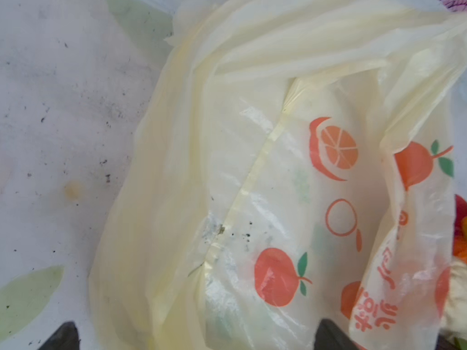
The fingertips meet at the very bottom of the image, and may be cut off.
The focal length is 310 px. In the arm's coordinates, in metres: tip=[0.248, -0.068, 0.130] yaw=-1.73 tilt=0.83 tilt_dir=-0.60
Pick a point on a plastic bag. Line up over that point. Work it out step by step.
Plastic bag: pixel (281, 220)
Where the gripper would land: (117, 296)
Offset right in the image ≈ 0.138 m
Offset up in the image ≈ 0.053 m
Image right, in the arm's axes = (cos(yaw), sin(yaw)) = (cos(-1.73), sin(-1.73)) = (-0.159, -0.987)
Image up, in the arm's axes = (-sin(yaw), cos(yaw)) = (0.987, -0.159)
Move = offset right * image right + offset up * image up = 0.138 * (-0.159, -0.987) + 0.053 * (0.987, -0.159) = (0.030, -0.145) m
New position = tip + move = (0.248, -0.068) + (0.030, -0.145) = (0.278, -0.213) m
Length of the move = sqrt(0.030^2 + (-0.145)^2) = 0.148 m
Lined up already (within 0.02 m)? 0.148 >= 0.02, so no
